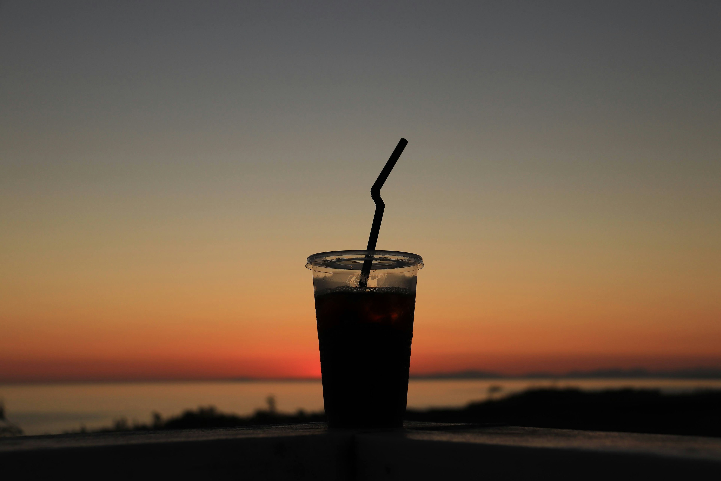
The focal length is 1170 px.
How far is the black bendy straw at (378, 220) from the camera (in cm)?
97.0
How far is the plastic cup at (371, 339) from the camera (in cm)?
94.6
